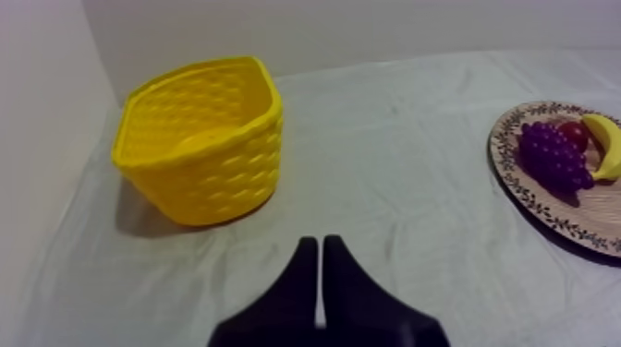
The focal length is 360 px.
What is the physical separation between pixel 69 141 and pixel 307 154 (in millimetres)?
394

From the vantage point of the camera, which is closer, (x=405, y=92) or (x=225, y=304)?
(x=225, y=304)

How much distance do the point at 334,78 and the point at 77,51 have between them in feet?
1.63

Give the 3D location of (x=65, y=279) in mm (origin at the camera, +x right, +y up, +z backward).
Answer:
(-301, -126, -350)

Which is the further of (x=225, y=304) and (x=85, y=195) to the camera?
(x=85, y=195)

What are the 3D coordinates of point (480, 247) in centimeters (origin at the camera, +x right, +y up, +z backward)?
(17.0, -7.2, -32.5)

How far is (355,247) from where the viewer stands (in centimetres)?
34.9

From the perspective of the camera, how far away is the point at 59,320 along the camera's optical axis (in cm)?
30.3

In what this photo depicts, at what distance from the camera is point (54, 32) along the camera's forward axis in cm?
45.4

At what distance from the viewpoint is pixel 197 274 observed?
34.4cm

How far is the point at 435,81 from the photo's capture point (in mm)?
600

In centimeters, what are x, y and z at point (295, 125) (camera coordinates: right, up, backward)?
(-2.3, 7.8, -54.1)

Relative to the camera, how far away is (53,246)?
15.36 inches

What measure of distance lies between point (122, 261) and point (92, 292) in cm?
5.3

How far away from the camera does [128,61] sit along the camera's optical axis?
0.63 m

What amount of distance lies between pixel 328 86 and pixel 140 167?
1.326 ft

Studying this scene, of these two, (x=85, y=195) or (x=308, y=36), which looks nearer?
(x=85, y=195)

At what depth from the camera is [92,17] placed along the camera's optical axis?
562 millimetres

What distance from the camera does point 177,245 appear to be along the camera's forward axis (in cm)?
37.7

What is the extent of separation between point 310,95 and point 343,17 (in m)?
0.18

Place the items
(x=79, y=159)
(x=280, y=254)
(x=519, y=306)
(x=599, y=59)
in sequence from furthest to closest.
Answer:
(x=599, y=59), (x=79, y=159), (x=280, y=254), (x=519, y=306)

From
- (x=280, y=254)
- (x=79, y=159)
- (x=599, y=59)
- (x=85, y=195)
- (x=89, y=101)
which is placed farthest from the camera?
(x=599, y=59)

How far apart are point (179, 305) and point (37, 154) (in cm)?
31.7
